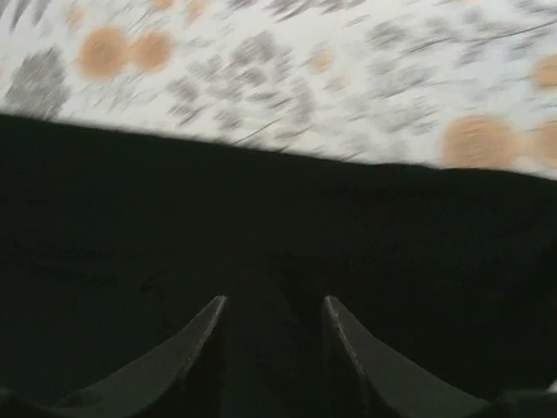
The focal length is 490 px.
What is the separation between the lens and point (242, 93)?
320 mm

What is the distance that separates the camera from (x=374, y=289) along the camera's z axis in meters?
0.269

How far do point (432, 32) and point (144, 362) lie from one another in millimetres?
262

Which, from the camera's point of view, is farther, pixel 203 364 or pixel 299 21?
pixel 299 21

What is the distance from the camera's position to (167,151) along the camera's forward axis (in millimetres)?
328

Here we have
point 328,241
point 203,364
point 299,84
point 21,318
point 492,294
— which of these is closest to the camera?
point 203,364

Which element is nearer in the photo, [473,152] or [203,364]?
[203,364]

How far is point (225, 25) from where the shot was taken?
332mm

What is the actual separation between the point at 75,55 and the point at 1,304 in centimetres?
19.1

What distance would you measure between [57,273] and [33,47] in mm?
175

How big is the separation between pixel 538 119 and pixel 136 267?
0.251 m

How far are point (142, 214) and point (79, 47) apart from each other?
141mm

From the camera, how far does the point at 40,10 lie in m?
0.383

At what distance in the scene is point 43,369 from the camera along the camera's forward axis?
0.326m

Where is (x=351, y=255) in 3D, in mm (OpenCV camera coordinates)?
(41, 26, 277)

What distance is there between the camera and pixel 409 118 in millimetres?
285

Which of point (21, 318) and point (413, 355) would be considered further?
point (21, 318)

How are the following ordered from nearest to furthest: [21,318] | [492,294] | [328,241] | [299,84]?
[492,294] < [328,241] < [299,84] < [21,318]

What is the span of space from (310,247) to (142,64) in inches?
6.96

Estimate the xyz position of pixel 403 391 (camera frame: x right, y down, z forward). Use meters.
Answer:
(0.020, 0.029, 0.077)

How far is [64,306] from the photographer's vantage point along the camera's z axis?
1.080 ft

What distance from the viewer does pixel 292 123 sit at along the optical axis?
0.306 meters

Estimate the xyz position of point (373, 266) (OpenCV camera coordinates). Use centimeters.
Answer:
(5.2, 3.2, 27.1)
